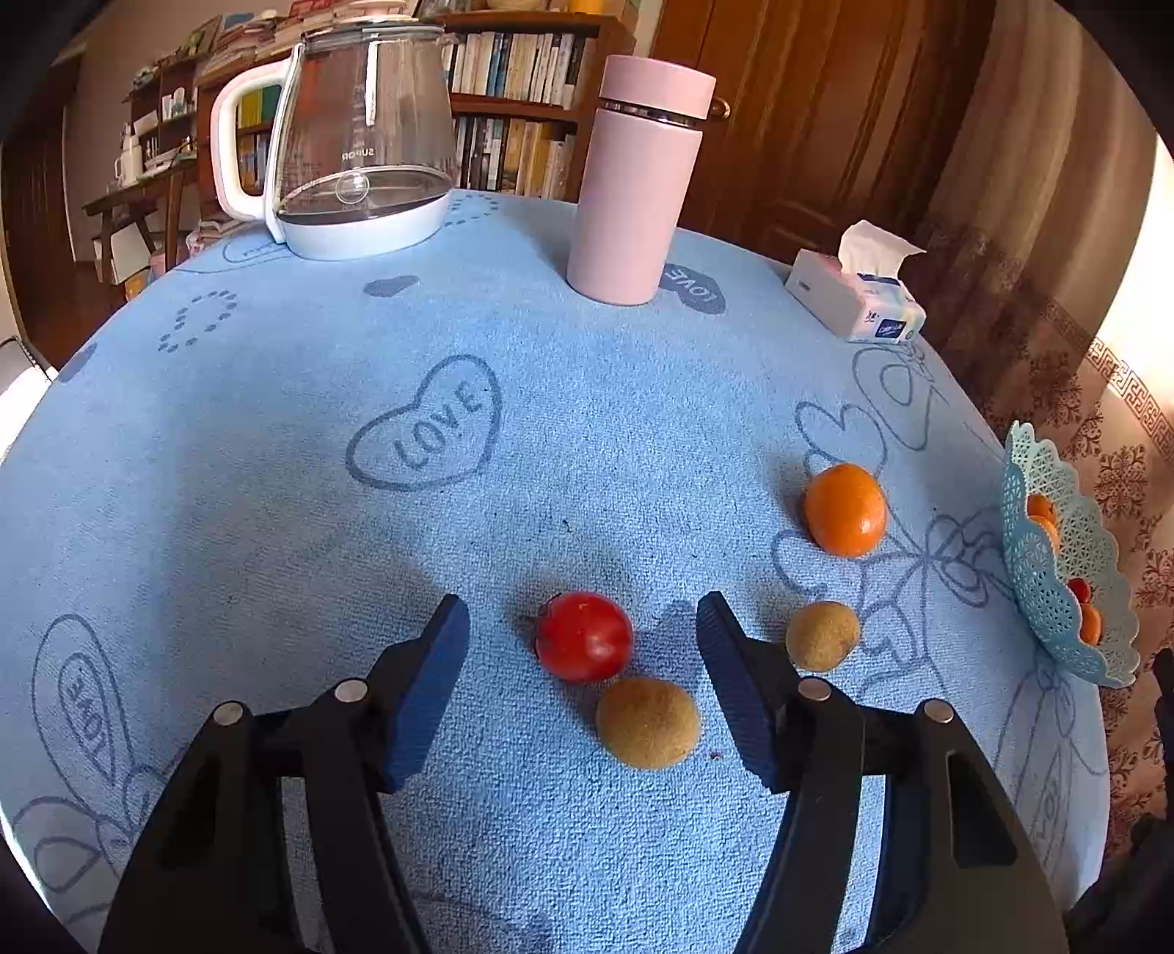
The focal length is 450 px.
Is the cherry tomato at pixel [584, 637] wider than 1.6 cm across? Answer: yes
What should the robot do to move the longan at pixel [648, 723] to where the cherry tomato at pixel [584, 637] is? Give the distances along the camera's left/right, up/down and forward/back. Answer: left by 1.6 cm, then up by 2.0 cm, then forward by 1.2 cm
